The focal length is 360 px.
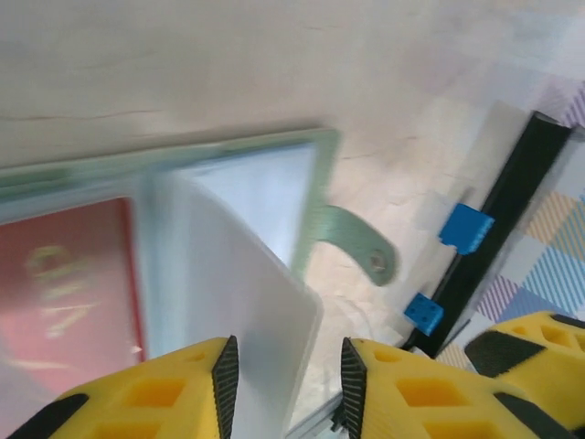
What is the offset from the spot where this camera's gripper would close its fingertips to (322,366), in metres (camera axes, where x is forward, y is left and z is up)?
(0.213, -0.029, -0.089)

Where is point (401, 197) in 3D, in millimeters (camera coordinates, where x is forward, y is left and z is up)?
(246, -78, 16)

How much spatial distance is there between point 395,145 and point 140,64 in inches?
5.92

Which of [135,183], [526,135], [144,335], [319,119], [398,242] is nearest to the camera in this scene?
[135,183]

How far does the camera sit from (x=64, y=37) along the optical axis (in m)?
0.075

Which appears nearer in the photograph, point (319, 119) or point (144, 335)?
point (144, 335)

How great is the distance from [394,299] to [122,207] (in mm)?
320

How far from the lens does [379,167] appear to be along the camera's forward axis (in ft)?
0.664

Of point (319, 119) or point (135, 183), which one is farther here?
point (319, 119)

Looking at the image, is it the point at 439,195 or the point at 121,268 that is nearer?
the point at 121,268

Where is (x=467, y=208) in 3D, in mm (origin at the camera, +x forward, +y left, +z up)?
(348, -176, 11)

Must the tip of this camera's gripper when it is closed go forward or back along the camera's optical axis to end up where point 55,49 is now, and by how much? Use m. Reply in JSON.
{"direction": "back", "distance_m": 0.018}

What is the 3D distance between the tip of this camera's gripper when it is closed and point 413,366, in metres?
0.033

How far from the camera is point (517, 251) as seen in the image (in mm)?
649

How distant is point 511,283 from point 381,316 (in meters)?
0.438

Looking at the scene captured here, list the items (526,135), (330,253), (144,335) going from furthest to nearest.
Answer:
(526,135), (330,253), (144,335)

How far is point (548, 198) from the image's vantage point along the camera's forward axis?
0.613 m

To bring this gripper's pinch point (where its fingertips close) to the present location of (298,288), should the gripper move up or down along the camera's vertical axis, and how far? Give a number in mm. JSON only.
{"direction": "up", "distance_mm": 20}

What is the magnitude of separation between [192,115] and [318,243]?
10.9 centimetres

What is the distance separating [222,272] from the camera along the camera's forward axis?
10.5 cm

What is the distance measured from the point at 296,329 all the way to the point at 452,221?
31.7 cm

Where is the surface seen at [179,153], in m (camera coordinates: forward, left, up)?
(0.107, 0.032, 0.020)

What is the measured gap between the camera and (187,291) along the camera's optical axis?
122 millimetres

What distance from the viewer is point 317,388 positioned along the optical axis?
32.9 cm

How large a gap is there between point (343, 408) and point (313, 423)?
5.7 cm

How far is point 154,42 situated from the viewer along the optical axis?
0.287 ft

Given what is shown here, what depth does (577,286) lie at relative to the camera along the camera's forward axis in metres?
0.598
